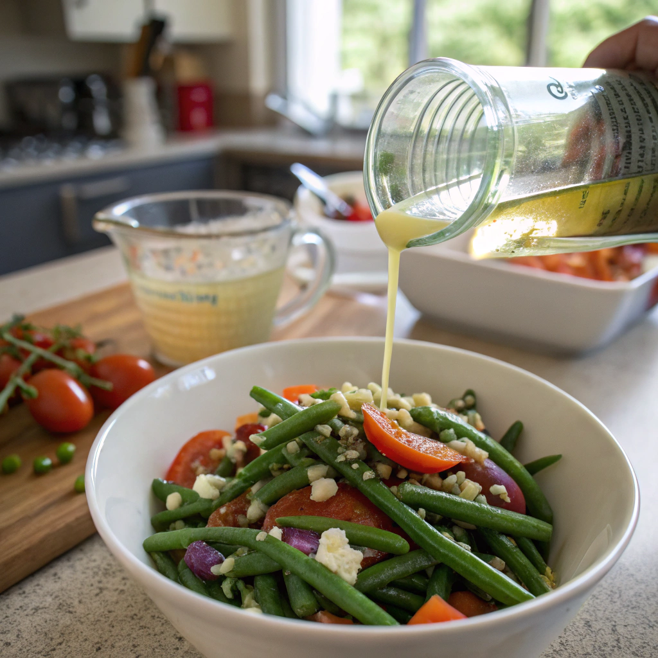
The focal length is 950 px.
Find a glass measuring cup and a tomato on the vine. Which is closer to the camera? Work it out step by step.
Glass measuring cup: at (211, 267), depth ≈ 53.0 cm
Tomato on the vine: at (60, 401), depth ≈ 46.8 cm
Compare the depths: 46.8 < 53.0
Closer to the camera: tomato on the vine
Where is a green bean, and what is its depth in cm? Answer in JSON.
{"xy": [409, 519], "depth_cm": 36.0}
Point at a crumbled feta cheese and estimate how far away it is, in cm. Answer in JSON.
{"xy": [338, 554], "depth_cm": 34.7}
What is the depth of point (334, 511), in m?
0.369
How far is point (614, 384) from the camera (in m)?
0.541
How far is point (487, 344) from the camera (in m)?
0.587
